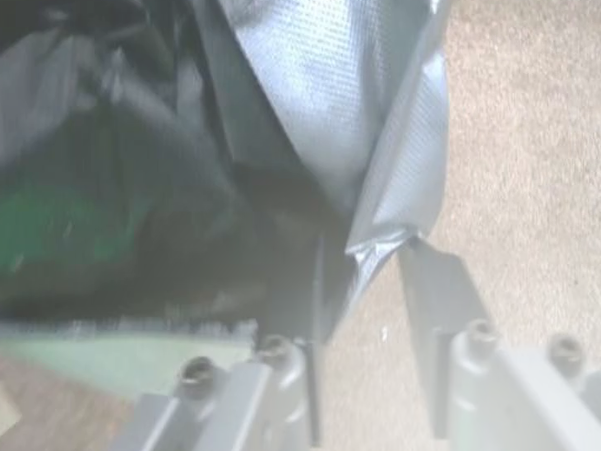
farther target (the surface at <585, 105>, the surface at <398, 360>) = surface at <585, 105>
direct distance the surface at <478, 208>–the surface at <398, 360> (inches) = 5.7
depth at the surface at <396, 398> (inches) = 12.5
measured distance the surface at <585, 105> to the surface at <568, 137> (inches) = 1.7
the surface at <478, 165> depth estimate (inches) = 15.8
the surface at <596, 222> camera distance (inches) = 14.5
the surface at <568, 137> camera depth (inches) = 16.0
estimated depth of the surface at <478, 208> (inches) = 15.0
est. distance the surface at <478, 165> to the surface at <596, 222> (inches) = 4.7
